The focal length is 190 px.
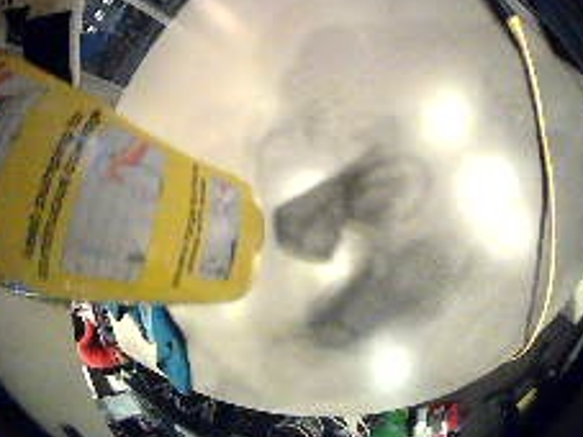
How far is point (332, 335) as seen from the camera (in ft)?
0.533

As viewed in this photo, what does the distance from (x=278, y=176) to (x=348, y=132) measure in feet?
0.249

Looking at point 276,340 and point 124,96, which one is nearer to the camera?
point 276,340

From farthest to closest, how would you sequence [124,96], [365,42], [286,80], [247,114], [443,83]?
[124,96] > [247,114] > [286,80] > [365,42] > [443,83]

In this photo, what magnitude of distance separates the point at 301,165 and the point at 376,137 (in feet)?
0.226

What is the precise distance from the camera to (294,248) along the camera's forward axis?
0.580 feet

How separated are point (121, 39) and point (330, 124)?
132.06 inches

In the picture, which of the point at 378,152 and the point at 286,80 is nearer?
the point at 378,152

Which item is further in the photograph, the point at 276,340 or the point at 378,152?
the point at 276,340

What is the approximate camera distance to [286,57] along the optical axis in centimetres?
17.2

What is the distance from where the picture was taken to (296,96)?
0.169 metres

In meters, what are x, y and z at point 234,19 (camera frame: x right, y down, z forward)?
(-0.099, -0.348, 0.215)

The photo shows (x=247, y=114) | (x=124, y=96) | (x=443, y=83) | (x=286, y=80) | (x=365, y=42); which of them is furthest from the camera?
(x=124, y=96)

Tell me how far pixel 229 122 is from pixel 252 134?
0.157 feet

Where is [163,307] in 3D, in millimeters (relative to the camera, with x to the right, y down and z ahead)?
(-212, 165, 284)

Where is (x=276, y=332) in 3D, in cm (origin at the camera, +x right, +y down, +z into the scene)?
(-1.4, 11.7, 18.7)

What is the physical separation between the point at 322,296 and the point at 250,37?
342mm

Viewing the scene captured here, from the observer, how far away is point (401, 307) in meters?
0.138

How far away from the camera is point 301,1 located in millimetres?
155

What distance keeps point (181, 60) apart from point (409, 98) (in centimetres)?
46.1

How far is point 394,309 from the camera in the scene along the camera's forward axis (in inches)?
5.52

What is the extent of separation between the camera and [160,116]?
31.1 cm

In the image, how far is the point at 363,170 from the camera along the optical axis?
14.6 cm
